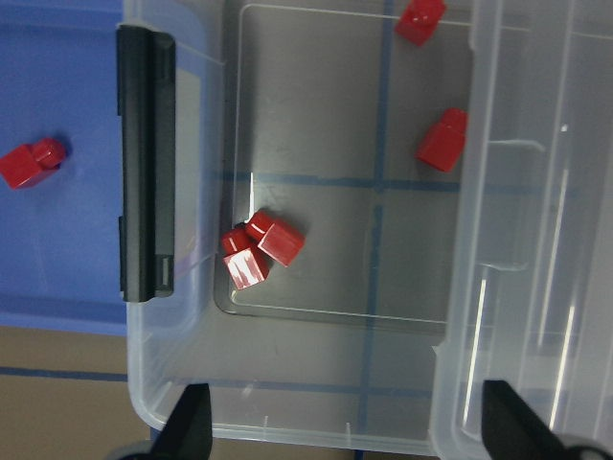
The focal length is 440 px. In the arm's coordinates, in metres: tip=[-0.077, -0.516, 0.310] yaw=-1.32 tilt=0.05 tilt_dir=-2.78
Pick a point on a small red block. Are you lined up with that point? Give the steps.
Small red block: pixel (418, 23)
Where the gripper would land: (321, 238)
Gap right in the image ≈ 0.087 m
Gap up in the image ≈ 0.197 m
Image right, in the arm's axes = (cos(yaw), sin(yaw)) = (cos(-1.32), sin(-1.32)) = (0.248, -0.969)
Image up, in the arm's axes = (-sin(yaw), cos(yaw)) = (0.969, 0.248)
Move = gap right × image right + gap up × image up = 0.087 × (0.248, -0.969) + 0.197 × (0.969, 0.248) = (0.212, -0.035) m
New position = tip + move = (-0.077, -0.516) + (0.212, -0.035) = (0.135, -0.551) m
Length of the move = √(0.212² + (-0.035)²) = 0.215 m
Lined up (within 0.02 m)? 0.215 ≥ 0.02, so no
